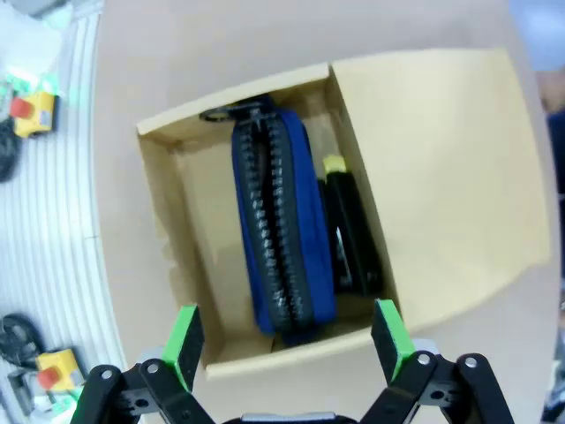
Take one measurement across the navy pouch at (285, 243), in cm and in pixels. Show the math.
True span ≈ 19.6 cm
Opposite edges: (247, 101), (308, 329)
Span in pixels = sqrt((308 - 247)^2 + (329 - 101)^2) = 236 px
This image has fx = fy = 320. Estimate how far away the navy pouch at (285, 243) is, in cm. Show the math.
Distance = focal length * true span / span in pixels = 320 * 19.6 / 236 = 26.6 cm
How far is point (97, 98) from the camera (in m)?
0.355
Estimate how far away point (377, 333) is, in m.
0.139
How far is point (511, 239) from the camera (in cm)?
25.5
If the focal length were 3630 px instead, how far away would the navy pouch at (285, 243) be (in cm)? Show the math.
Distance = focal length * true span / span in pixels = 3630 * 19.6 / 236 = 301.5 cm
